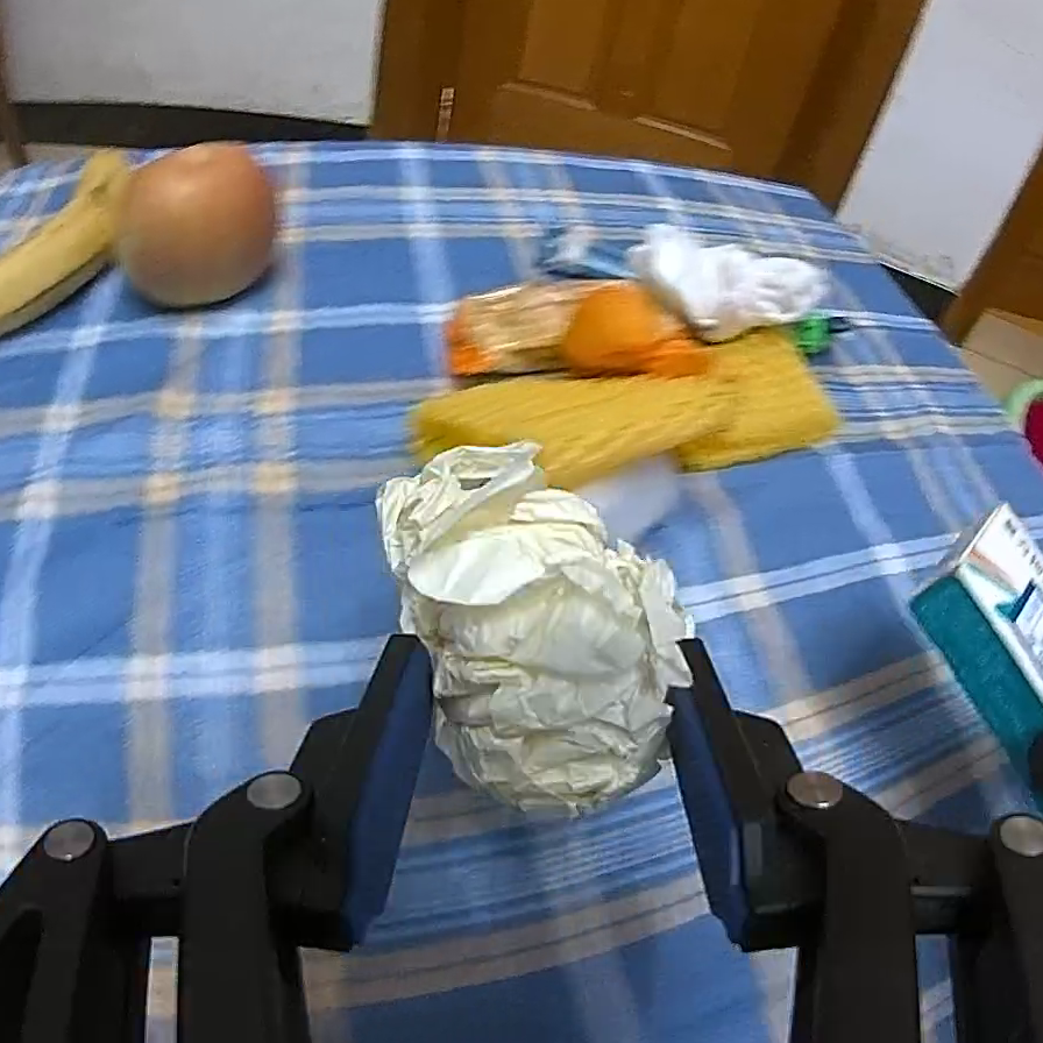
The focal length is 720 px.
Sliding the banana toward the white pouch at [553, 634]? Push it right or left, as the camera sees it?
Right
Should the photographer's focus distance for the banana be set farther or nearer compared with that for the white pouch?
Farther
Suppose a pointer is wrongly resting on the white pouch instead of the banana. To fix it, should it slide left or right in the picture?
Left
